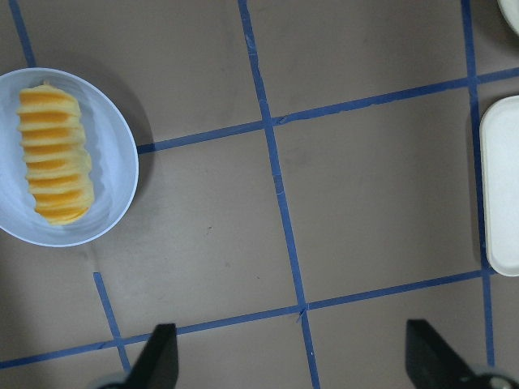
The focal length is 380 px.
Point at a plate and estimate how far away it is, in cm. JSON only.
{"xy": [110, 143], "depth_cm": 43.7}
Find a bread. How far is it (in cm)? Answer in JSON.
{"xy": [57, 158], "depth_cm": 39.7}
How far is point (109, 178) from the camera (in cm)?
44.5
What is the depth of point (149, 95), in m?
0.428
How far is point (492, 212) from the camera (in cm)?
46.2
